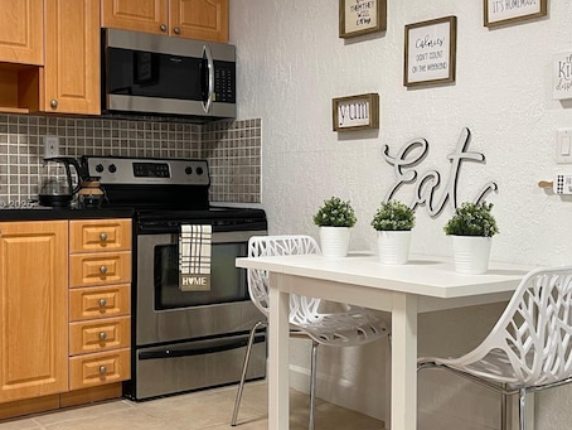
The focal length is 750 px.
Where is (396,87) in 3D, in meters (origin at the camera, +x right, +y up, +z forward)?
(0.46, 0.54, 3.15)

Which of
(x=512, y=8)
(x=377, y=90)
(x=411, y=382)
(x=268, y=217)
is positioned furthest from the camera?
(x=268, y=217)

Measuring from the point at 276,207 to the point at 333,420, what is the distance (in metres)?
1.13

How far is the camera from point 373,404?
10.8ft

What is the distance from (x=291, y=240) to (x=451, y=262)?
0.87 metres

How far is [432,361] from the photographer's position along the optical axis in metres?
2.25

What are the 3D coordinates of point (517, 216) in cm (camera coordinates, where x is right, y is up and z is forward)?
(82, 0, 268)

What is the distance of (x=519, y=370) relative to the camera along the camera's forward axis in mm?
2082

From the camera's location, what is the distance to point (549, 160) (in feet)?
8.44

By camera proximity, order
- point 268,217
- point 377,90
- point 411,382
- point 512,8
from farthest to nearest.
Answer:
point 268,217 > point 377,90 > point 512,8 > point 411,382

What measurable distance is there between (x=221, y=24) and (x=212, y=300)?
151 centimetres

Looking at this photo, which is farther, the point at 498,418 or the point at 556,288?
the point at 498,418

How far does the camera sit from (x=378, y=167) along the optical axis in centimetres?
324

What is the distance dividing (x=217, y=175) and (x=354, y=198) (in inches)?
45.7

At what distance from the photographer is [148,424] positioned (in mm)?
3149

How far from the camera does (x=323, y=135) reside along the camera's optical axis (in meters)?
3.53

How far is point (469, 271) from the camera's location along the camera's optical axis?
91.1 inches

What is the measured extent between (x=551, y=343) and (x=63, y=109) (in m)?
2.44

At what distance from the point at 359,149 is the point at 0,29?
169 centimetres

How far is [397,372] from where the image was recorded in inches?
84.9

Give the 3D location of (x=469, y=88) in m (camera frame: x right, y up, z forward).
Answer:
(0.69, 0.48, 2.84)

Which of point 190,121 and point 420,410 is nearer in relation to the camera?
point 420,410

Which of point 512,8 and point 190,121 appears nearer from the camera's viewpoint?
point 512,8
